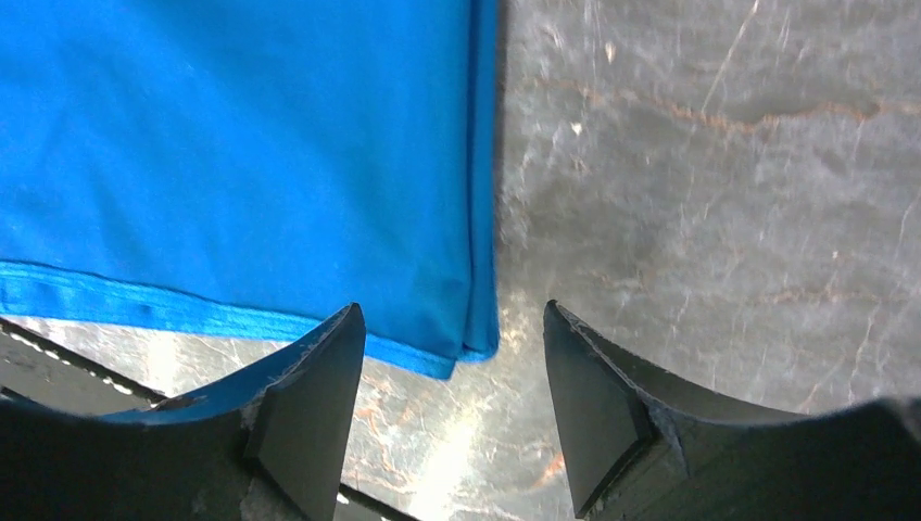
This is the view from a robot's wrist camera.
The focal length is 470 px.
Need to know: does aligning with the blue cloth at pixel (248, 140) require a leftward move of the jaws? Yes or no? Yes.
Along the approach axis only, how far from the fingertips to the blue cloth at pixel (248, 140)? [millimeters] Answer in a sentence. Moving straight along its axis, the tool tip reaches the level of the blue cloth at pixel (248, 140) after 63 mm.
